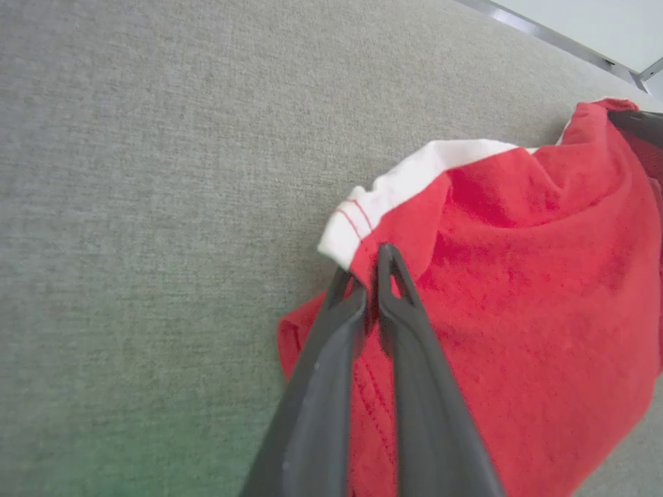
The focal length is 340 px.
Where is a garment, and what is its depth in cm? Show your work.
Location: (587, 276)
Endpoints: (442, 141), (652, 386)
Size in pixels = √((652 − 442)² + (386 − 141)²) = 323 px
Physical size ≈ 14.5 cm
Depth = focal length × physical size ÷ size in pixels = 340 × 14.5 ÷ 323 = 15.3 cm
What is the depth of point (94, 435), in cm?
8.3
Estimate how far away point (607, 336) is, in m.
0.144
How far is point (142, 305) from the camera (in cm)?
9.7
